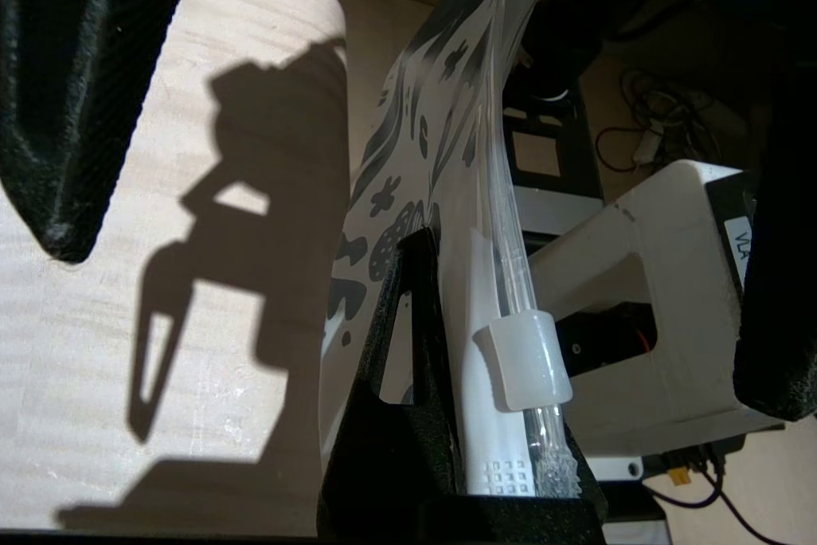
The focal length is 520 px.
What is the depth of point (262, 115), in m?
0.263
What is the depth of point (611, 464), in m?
0.442
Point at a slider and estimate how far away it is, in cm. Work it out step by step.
Location: (524, 357)
Endpoints: (509, 315), (534, 408)
Apparent span = sqrt((534 - 509)^2 + (408 - 315)^2) = 96 px
Actual span: about 1.2 cm
Depth = focal length * actual span / apparent span = 520 * 1.2 / 96 = 6.5 cm
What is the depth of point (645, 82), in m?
1.592
